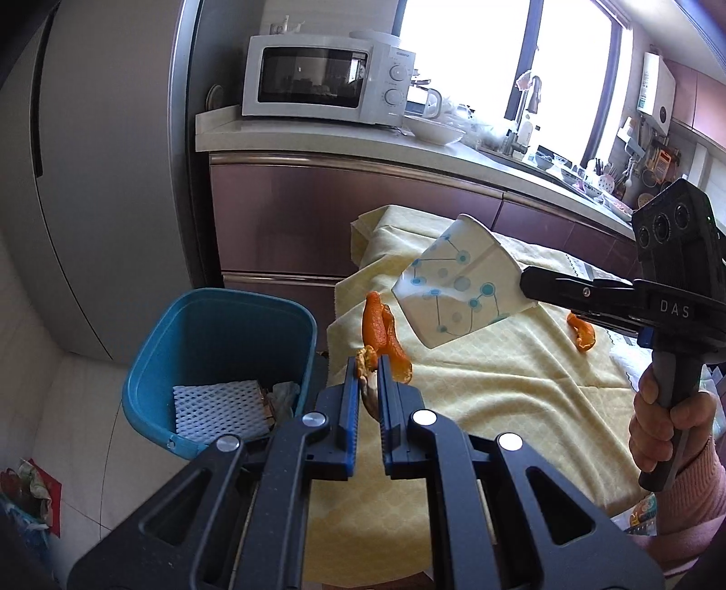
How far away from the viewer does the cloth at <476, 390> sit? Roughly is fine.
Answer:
approx. 20 cm
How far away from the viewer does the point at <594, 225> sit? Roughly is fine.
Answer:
approx. 73 cm
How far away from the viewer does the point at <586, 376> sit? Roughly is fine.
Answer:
approx. 23 cm
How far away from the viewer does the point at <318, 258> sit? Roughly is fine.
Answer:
approx. 69 cm
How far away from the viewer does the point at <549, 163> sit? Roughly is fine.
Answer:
approx. 107 cm
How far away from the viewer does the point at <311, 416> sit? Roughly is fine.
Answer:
approx. 8 cm
